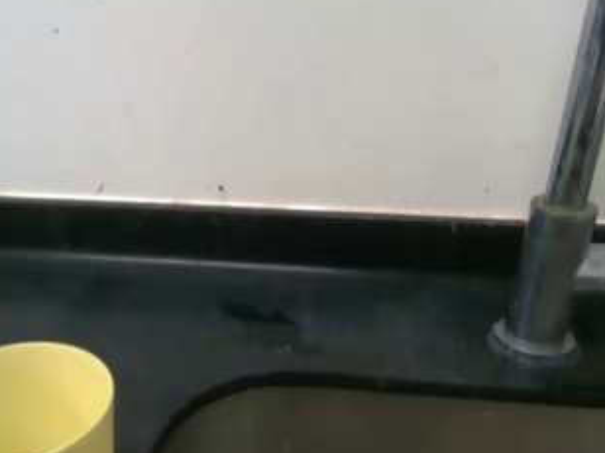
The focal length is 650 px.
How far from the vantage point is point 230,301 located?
0.475 m

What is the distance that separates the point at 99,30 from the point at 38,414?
31.1 cm

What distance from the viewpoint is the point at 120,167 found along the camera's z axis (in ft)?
1.691

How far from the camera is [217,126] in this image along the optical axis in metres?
0.499

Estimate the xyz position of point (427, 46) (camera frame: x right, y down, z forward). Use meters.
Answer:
(0.085, -0.125, 0.471)

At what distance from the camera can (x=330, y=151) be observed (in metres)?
0.503

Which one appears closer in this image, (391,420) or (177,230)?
(391,420)

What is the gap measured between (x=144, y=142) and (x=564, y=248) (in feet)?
1.017

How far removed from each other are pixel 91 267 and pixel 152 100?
14.6 centimetres

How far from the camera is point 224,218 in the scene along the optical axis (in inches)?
20.13

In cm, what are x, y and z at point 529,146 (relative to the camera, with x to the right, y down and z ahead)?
(16.3, -5.8, 49.5)

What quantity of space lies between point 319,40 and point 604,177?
23.5 centimetres

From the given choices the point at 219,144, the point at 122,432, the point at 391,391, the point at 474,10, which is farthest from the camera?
the point at 219,144

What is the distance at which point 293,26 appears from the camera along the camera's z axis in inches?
18.44

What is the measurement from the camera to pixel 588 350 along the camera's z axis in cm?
43.4

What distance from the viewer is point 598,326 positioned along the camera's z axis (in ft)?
1.523

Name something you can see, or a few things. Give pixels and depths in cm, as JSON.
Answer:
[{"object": "tap", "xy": [586, 130], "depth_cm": 39.0}, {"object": "wall", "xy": [191, 50], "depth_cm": 47.7}]

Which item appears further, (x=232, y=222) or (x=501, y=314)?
(x=232, y=222)
